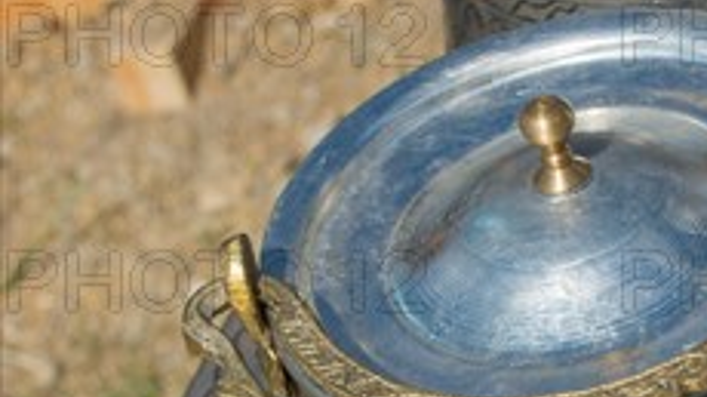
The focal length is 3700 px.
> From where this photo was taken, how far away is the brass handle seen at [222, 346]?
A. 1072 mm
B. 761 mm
A
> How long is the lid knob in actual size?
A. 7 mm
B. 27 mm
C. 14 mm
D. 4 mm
B
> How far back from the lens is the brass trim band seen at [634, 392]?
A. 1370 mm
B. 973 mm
B
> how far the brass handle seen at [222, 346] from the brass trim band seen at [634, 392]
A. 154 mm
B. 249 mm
A
